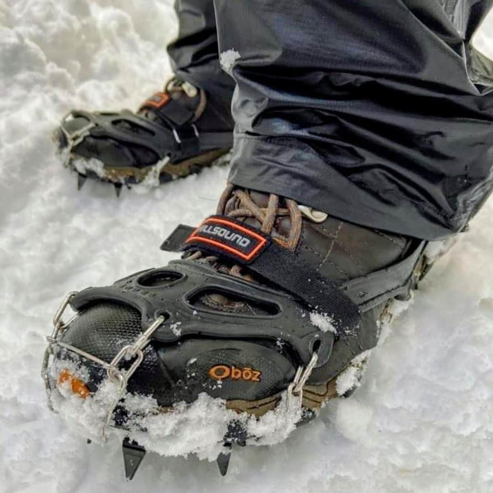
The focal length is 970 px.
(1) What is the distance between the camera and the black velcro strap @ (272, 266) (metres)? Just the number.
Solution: 0.589
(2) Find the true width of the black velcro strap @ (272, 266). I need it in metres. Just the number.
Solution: 0.022
